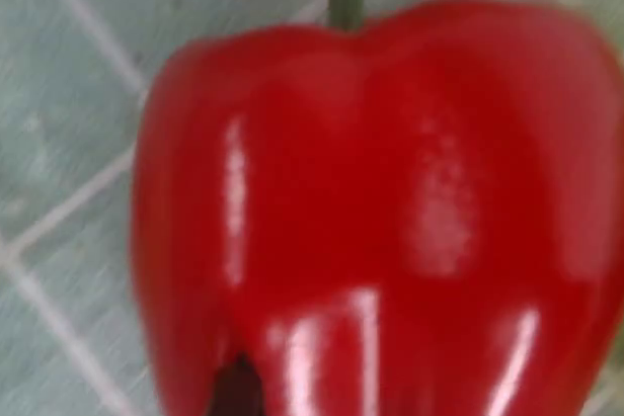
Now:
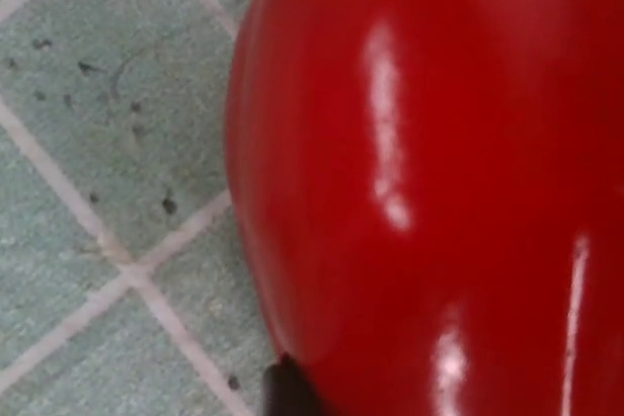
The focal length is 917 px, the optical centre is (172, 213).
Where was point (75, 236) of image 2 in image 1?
[122, 92]
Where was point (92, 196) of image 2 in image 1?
[137, 57]
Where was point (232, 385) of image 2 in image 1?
hidden
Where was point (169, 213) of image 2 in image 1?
hidden
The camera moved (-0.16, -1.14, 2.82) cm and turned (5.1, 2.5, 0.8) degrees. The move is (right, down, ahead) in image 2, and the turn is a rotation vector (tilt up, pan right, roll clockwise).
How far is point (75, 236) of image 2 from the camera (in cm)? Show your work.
Match in image 1: (122, 92)
Lens distortion: small
Without the rotation = (122, 92) rotated by (-5.1, -2.5, -0.8) degrees = (81, 175)
Shift in y = 175 − 236 = -61 px
Pixels from centre = 175 − 213 = -38 px
Depth = (focal length × move down − pixels from centre × move ahead) / shift = (917 × (-1.14) − (-38) × 2.82) / (-61) = (-1045.38 − (-107.16)) / (-61) = -938.22 / (-61) = 15.4 cm
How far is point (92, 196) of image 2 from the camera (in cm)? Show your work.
Match in image 1: (137, 57)
Lens distortion: small
Without the rotation = (137, 57) rotated by (-5.1, -2.5, -0.8) degrees = (96, 140)
Shift in y = 140 − 196 = -56 px
Pixels from centre = 140 − 213 = -73 px
Depth = (focal length × move down − pixels from centre × move ahead) / shift = (917 × (-1.14) − (-73) × 2.82) / (-56) = (-1045.38 − (-205.86)) / (-56) = -839.52 / (-56) = 15.0 cm
